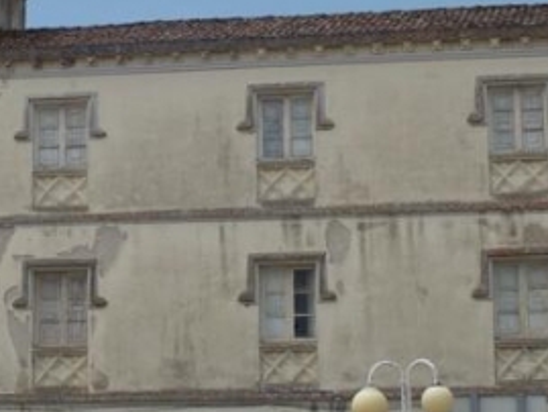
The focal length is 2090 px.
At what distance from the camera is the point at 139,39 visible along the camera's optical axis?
40942 millimetres

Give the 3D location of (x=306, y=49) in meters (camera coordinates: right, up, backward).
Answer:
(0.63, 3.00, -40.17)

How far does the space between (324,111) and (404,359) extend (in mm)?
4980

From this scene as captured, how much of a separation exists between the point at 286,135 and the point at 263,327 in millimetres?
3705

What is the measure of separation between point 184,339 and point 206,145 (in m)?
3.75

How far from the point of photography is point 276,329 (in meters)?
39.8

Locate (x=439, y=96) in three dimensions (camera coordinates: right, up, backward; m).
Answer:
(3.14, 2.08, -39.73)

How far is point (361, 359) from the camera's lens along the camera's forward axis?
39.3 metres

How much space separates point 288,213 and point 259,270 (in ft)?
4.01

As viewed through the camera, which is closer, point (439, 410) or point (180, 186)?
point (439, 410)

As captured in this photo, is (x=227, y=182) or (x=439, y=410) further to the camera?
(x=227, y=182)

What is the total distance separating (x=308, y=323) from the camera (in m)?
39.7

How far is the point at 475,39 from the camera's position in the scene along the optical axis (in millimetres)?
39537

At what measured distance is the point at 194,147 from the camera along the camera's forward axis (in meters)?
40.4

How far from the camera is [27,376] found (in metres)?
40.4

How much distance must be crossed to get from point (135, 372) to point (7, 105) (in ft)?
19.3

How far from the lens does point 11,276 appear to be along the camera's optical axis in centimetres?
4070

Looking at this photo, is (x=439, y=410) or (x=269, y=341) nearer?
(x=439, y=410)

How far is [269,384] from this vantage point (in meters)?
39.6

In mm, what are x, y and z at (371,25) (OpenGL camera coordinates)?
(1914, 3528, -40755)

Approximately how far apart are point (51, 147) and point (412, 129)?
7145 mm
